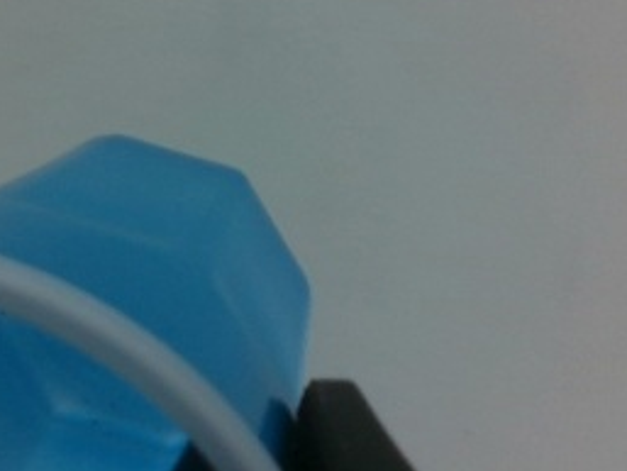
<question>Kindly provide the distance between the spot at (67, 242) and the spot at (74, 413). (Unit: cm)</question>
<answer>about 6.1 cm</answer>
<question>What's the range from the camera to the spot at (176, 435)? (Unit: cm)</question>
<answer>about 10.2 cm</answer>
<question>Camera-to-spot at (74, 413) range? (Unit: cm)</question>
<answer>about 17.7 cm</answer>
<question>Looking at this photo, what's the depth of the spot at (252, 235)? (Unit: cm)</question>
<answer>about 27.3 cm</answer>
<question>i need the depth for the spot at (67, 242)
(Unit: cm)</question>
<answer>about 23.1 cm</answer>
<question>What distance separates the spot at (176, 198) from the camera? (Unit: cm)</question>
<answer>about 27.0 cm</answer>
<question>Could you work out the distance between the spot at (540, 438) and the spot at (176, 435)? (Unit: cm)</question>
<answer>about 20.1 cm</answer>
<question>From the camera, how far is the spot at (391, 167)? (Unit: cm)</question>
<answer>about 27.6 cm</answer>
